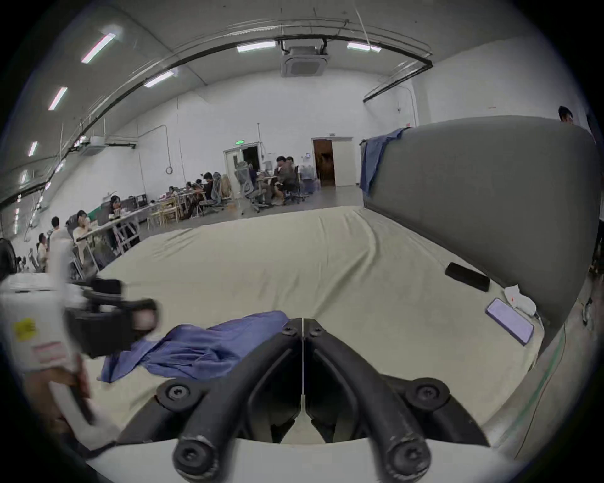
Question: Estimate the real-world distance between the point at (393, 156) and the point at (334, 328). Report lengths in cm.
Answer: Roughly 91.3 centimeters

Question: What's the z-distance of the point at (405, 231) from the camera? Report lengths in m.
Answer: Roughly 0.783 meters

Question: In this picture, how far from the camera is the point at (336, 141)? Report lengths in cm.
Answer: Roughly 647.2 centimeters

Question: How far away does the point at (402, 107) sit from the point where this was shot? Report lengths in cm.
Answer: Roughly 560.8 centimeters

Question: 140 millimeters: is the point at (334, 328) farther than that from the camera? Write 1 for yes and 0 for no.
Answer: 1

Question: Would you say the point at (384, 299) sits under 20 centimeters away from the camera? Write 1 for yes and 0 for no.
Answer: 0

